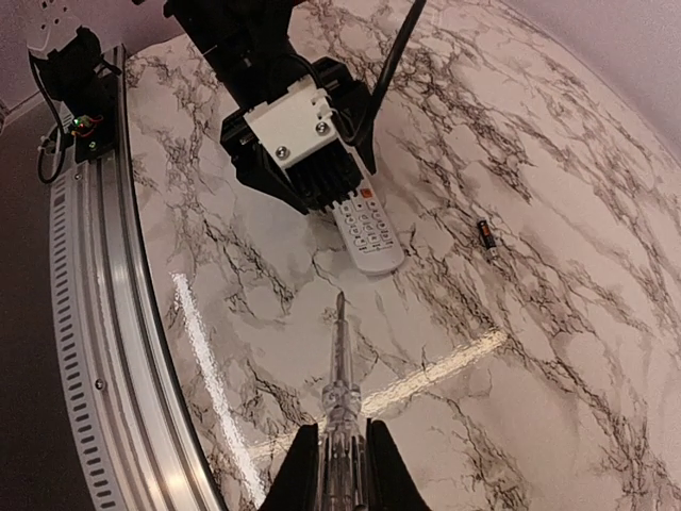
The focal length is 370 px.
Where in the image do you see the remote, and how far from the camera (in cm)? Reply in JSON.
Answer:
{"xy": [367, 229], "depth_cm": 31.6}

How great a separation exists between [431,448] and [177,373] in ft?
0.726

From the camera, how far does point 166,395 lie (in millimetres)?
280

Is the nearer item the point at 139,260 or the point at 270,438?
the point at 270,438

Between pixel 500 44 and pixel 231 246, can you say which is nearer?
pixel 231 246

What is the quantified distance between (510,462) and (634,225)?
0.306m

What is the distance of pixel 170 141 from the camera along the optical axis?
0.411 metres

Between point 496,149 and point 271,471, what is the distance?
39.4cm

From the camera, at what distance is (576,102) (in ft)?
1.375

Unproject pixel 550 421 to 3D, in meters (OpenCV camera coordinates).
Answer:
(0.186, 0.143, 0.253)

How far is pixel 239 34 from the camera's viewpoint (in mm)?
200

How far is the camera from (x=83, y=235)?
0.356 m

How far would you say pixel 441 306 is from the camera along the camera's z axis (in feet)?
1.000

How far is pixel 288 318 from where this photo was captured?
1.008 ft

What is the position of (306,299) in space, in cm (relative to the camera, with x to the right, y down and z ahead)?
(-2.2, 4.0, 31.4)

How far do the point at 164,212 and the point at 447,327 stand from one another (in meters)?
0.303

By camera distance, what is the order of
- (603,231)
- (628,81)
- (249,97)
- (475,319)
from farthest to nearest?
1. (628,81)
2. (603,231)
3. (475,319)
4. (249,97)

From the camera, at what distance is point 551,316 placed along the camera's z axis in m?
0.293

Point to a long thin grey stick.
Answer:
[341,362]
